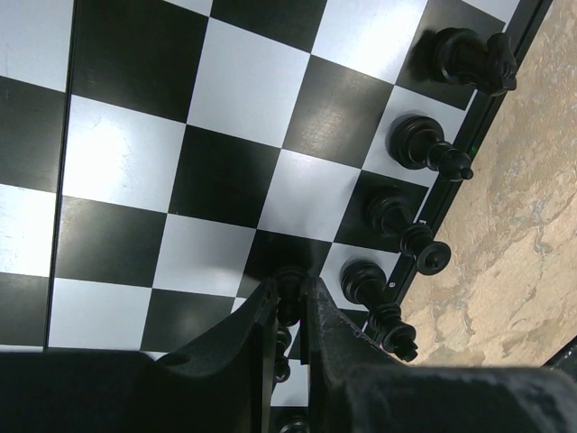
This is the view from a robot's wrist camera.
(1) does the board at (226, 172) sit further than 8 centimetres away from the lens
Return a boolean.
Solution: true
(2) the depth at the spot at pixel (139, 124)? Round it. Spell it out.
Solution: twelve centimetres
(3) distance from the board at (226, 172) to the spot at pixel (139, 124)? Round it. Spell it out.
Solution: three centimetres
